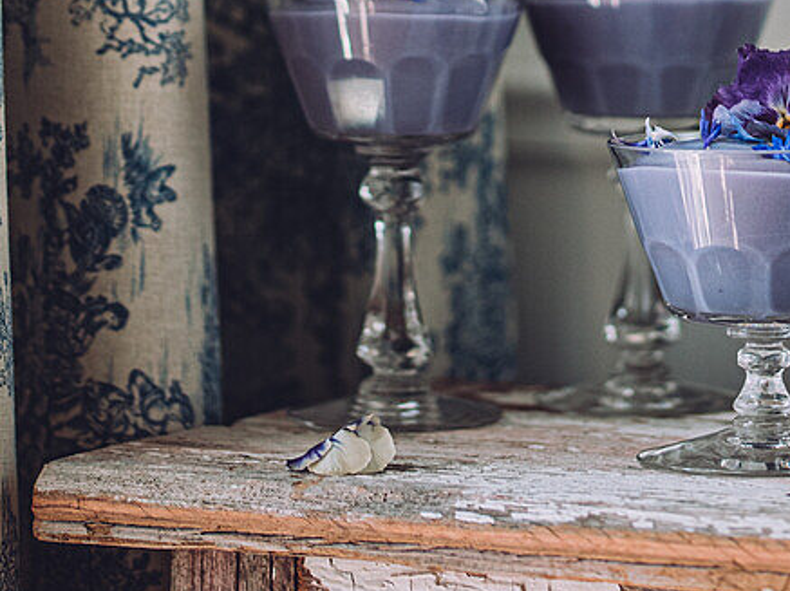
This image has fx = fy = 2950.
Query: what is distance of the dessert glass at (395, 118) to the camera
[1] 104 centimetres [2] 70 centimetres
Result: [1] 104 centimetres
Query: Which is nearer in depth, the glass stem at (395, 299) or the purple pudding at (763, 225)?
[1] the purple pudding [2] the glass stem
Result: [1] the purple pudding
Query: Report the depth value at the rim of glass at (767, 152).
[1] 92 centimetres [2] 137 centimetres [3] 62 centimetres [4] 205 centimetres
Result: [1] 92 centimetres
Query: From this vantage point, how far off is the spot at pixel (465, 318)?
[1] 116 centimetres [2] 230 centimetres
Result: [1] 116 centimetres
